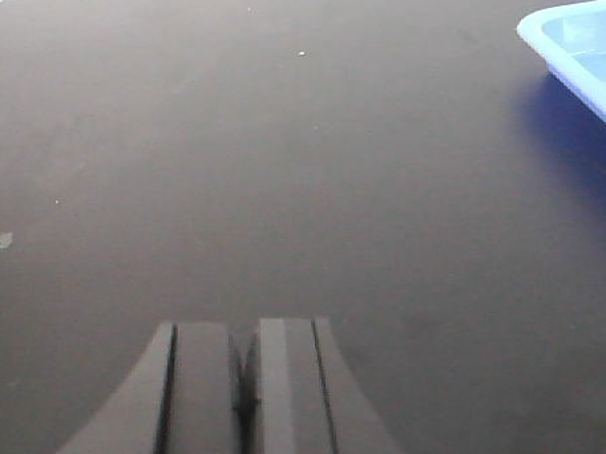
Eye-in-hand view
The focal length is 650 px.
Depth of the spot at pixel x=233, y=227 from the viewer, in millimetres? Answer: 350 millimetres
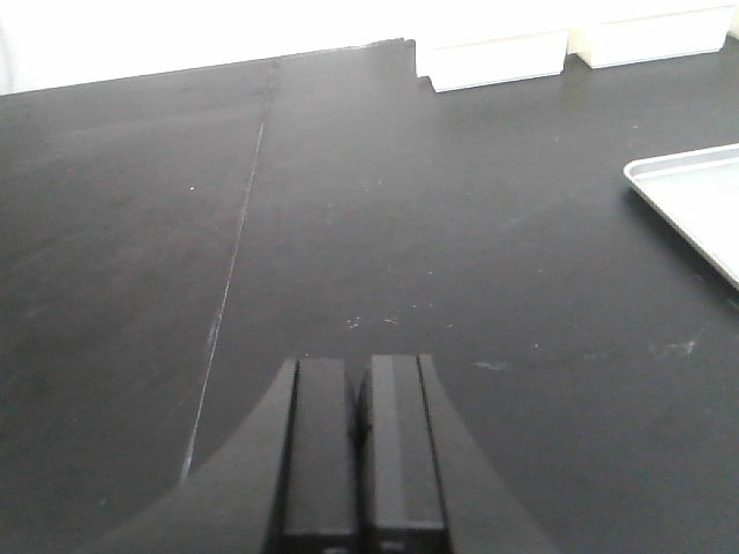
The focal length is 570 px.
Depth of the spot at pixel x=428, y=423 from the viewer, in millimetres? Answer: 91 millimetres
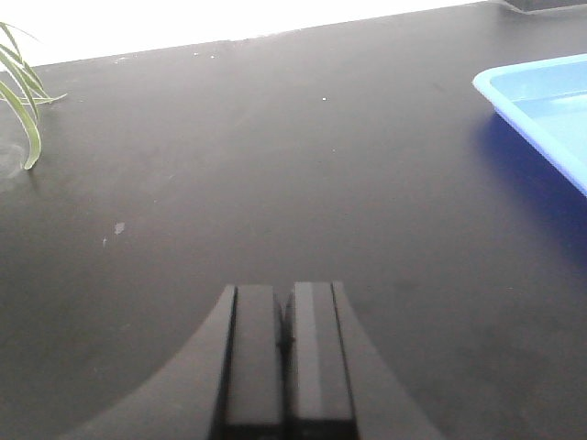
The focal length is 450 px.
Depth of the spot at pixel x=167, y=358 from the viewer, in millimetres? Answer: 262 millimetres
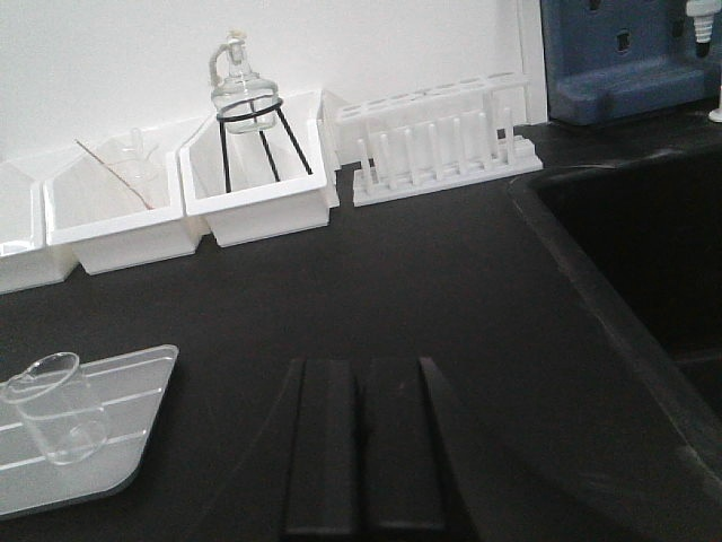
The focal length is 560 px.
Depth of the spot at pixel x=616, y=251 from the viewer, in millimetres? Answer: 647 millimetres
